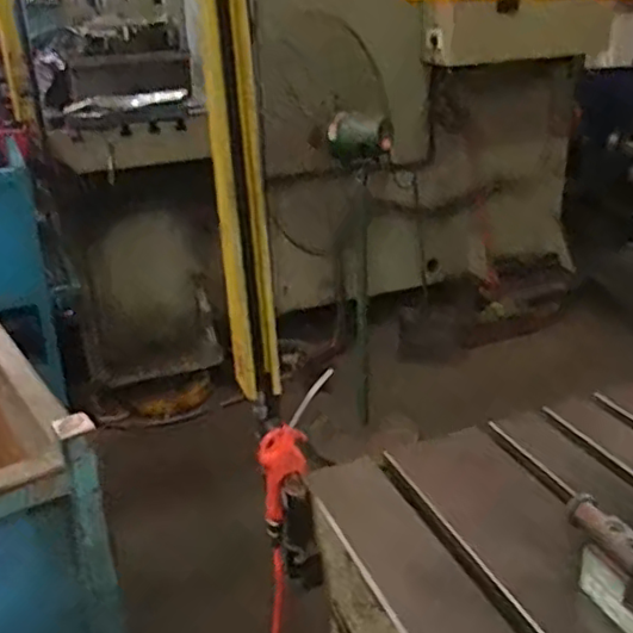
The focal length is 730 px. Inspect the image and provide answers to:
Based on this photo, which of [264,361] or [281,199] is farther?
[281,199]

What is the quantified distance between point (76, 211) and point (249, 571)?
55.60 inches

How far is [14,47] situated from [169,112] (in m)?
0.559

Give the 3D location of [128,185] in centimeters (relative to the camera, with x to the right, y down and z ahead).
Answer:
(-68.4, -47.6, 260.7)

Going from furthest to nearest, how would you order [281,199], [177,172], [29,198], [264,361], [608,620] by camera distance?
[281,199]
[177,172]
[29,198]
[264,361]
[608,620]

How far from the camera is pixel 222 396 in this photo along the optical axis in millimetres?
2822

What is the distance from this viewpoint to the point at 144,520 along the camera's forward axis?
8.744ft

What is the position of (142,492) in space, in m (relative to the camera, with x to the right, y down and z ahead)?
(-0.651, 0.658, 2.707)

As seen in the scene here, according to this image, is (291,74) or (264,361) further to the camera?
(291,74)

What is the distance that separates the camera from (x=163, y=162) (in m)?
2.567

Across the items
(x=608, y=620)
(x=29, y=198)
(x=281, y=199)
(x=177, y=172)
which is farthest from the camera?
(x=281, y=199)

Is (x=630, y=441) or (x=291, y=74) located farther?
(x=291, y=74)

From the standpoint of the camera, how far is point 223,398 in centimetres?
281.0

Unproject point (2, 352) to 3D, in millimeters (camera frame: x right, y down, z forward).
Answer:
(-550, 63, 1260)

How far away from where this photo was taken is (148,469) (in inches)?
108.28

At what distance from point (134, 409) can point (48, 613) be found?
5.946 ft

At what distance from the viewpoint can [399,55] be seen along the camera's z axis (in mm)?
2798

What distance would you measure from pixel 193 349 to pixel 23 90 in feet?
3.841

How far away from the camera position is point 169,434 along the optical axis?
9.192 ft

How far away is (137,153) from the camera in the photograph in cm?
249.2

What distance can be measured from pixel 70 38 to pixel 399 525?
220.0 centimetres

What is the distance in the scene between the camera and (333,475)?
1.045 meters

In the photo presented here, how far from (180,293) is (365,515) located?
1.960 metres
